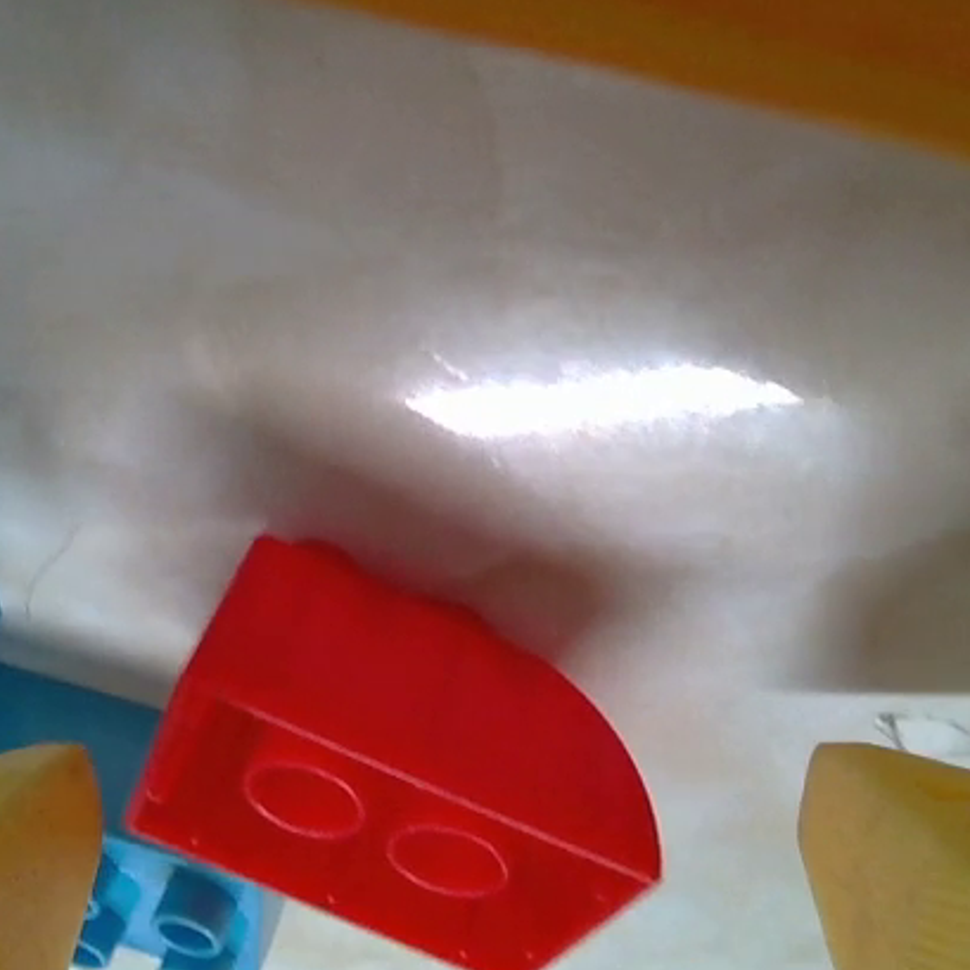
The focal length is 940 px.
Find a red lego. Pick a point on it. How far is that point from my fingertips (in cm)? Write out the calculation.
Where the fingertips would meet: at (450, 789), depth ≈ 9.3 cm
Red lego: at (366, 757), depth ≈ 8.3 cm
Forward = object depth - fingertip depth = 8.3 - 9.3 = -1.0 cm
Right of the fingertips ≈ -0.8 cm
Down from the fingertips ≈ -0.7 cm
Straight-line distance = sqrt(forward^2 + right^2 + down^2) = sqrt((-1.0)^2 + (-0.8)^2 + (-0.7)^2) = 1.5 cm
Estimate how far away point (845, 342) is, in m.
0.076
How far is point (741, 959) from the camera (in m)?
0.136
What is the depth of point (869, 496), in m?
0.084
